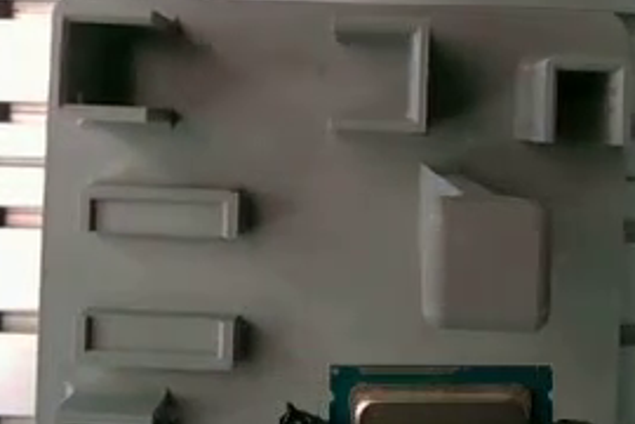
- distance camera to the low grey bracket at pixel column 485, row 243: 21cm.
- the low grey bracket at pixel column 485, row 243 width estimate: 3cm.
